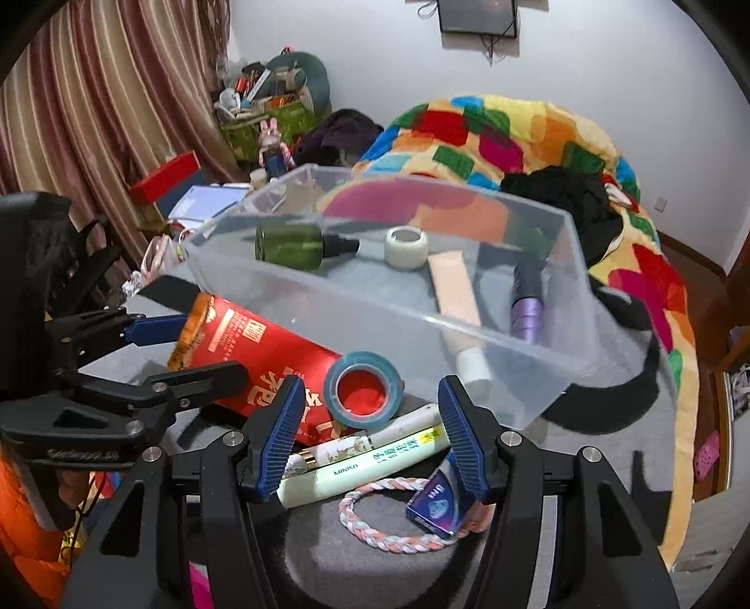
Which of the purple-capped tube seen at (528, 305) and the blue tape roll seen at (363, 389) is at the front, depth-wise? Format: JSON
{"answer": "blue tape roll"}
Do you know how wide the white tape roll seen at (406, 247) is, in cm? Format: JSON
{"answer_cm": 4}
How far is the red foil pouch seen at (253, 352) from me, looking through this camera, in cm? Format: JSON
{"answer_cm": 15}
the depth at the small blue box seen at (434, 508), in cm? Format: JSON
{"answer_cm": 11}
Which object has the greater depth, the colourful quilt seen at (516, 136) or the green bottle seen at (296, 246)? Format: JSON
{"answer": "colourful quilt"}
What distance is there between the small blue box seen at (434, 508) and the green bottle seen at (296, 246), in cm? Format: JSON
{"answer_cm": 20}
